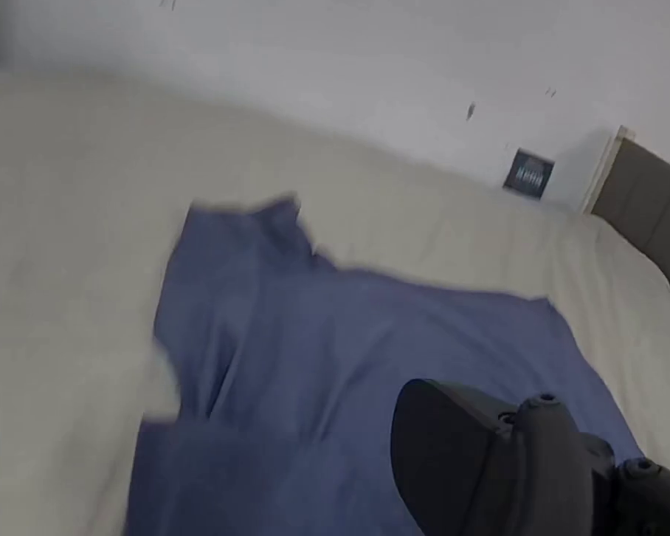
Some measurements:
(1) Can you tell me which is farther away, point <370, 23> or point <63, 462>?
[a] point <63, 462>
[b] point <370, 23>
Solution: [b]
